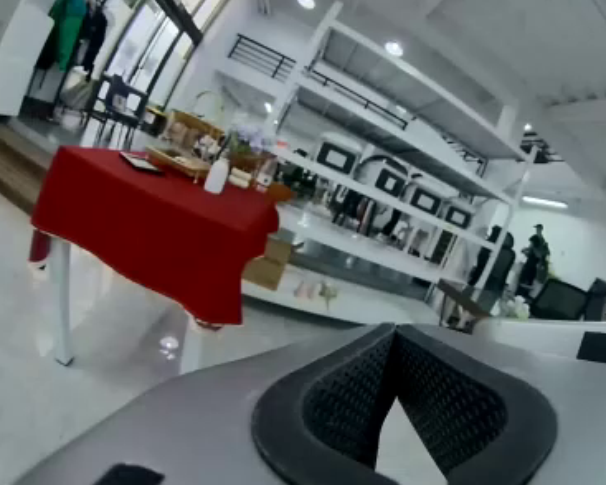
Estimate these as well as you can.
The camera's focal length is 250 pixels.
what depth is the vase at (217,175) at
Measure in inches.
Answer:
34.8 in
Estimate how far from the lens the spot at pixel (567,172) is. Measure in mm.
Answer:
2700 mm
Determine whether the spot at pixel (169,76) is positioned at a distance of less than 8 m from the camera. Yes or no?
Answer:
yes
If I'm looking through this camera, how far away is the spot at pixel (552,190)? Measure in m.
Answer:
3.329 m
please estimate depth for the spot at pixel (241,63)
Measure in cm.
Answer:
574.0 cm
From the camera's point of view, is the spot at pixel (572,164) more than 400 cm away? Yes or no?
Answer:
no
